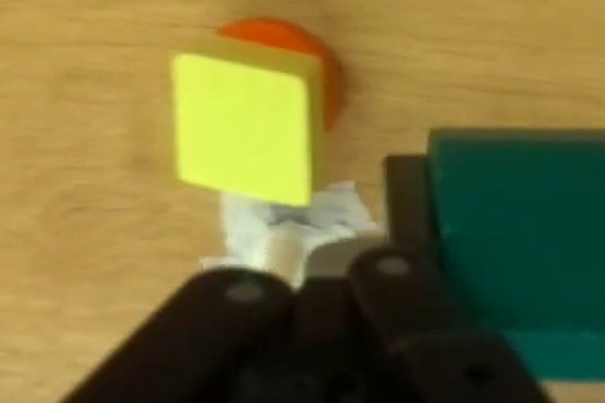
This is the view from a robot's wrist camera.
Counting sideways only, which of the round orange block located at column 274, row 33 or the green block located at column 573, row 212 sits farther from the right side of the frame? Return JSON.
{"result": "the round orange block"}
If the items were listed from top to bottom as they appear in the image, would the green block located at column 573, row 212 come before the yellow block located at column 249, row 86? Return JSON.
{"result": "no"}
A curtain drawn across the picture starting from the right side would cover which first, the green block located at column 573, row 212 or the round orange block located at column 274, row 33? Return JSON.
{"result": "the green block"}
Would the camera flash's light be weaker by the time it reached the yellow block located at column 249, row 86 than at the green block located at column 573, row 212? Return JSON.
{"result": "yes"}
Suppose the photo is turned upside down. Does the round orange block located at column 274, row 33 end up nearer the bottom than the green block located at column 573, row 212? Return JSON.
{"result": "yes"}
